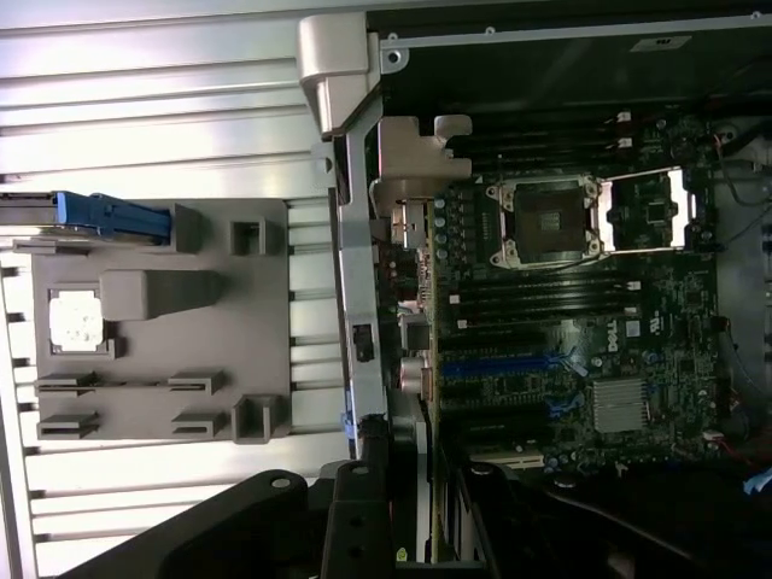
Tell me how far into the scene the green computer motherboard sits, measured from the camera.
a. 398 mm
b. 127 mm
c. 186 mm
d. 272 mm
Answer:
a. 398 mm
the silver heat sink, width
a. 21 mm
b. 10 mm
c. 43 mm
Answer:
c. 43 mm
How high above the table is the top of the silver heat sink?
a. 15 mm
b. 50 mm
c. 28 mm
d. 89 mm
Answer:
a. 15 mm
